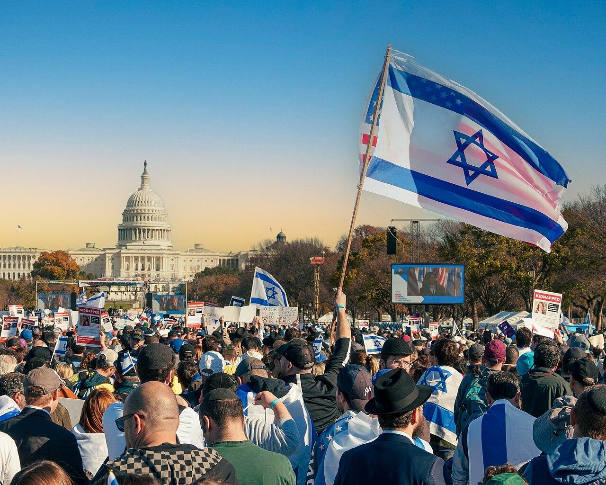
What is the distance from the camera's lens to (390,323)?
3762 cm

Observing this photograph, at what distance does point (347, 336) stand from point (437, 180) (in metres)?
3.30

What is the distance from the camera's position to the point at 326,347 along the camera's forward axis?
13.1 meters

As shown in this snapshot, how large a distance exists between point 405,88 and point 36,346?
6.37 m

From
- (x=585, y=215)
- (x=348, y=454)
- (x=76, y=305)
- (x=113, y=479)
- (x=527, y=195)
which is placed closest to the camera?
(x=113, y=479)

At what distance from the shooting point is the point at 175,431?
386 cm

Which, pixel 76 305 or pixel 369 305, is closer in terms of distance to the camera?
pixel 76 305

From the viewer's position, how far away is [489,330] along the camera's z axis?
1380 centimetres

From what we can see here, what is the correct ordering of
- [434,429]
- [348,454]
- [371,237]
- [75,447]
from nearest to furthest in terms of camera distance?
1. [348,454]
2. [75,447]
3. [434,429]
4. [371,237]

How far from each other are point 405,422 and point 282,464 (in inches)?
30.1

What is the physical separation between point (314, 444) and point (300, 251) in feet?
221

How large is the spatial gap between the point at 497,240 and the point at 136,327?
86.4 ft

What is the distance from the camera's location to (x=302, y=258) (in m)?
71.4

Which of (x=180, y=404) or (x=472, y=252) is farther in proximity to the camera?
(x=472, y=252)

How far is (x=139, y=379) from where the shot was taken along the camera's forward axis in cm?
558

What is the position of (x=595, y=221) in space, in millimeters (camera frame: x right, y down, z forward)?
(14298, -1030, 38625)

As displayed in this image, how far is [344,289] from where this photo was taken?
5716 centimetres

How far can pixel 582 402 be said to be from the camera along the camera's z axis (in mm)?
3771

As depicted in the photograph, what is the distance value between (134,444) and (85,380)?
4.38 m

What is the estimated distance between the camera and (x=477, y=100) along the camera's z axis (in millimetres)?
9469

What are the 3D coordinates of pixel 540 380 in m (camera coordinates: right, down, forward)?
(2.08, 1.20, 6.91)

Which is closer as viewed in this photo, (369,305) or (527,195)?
(527,195)

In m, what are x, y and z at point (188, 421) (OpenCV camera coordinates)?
(-0.72, 1.13, 5.00)
